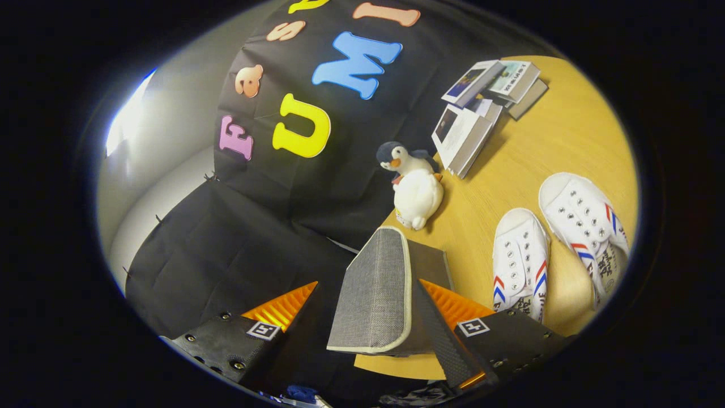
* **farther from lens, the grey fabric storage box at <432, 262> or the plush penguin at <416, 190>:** the plush penguin
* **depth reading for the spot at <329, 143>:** 32.0 inches
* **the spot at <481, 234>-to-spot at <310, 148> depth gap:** 20.9 inches
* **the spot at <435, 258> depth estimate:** 14.2 inches
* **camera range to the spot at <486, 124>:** 11.5 inches
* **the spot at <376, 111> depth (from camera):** 26.5 inches
